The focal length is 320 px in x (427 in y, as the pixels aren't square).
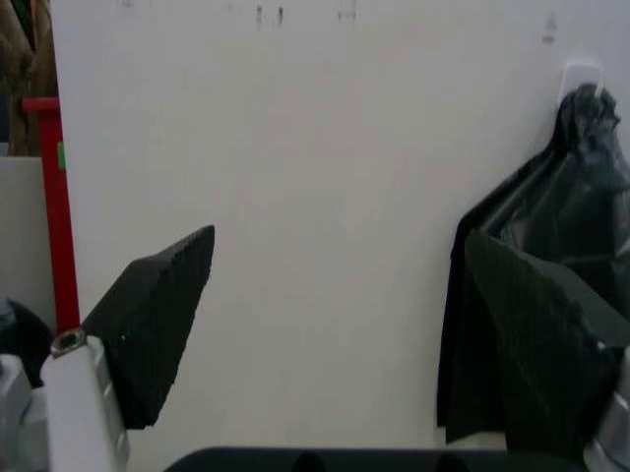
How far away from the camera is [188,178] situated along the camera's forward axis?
19.08 inches

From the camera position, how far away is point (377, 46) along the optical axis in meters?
0.446

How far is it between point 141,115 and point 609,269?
0.665 meters

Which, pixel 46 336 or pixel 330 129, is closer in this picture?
pixel 330 129

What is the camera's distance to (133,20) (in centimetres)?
44.8

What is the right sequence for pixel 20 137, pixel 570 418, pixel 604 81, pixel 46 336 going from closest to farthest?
pixel 570 418
pixel 604 81
pixel 46 336
pixel 20 137

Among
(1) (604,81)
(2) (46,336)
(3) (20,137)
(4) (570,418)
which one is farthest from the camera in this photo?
(3) (20,137)

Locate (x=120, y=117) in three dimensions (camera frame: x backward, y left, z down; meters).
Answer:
(-0.473, 0.283, -0.136)

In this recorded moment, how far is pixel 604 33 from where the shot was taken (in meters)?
0.432

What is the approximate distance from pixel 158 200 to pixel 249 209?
14.1 centimetres

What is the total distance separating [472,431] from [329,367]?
243 mm

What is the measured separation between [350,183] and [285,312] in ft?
0.606

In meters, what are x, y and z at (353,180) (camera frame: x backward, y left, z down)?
(-0.478, -0.063, -0.066)

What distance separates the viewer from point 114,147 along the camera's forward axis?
48.0 cm

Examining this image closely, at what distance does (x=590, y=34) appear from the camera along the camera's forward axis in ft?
1.419

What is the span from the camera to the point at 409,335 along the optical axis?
517 millimetres

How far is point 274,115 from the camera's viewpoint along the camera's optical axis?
465mm

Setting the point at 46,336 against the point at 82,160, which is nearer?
the point at 82,160

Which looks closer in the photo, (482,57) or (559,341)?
(559,341)

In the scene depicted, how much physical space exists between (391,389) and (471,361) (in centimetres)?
12.9

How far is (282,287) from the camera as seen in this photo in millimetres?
510

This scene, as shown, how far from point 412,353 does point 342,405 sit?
0.136 metres

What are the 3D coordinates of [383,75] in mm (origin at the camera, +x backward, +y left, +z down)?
(-452, -102, -175)
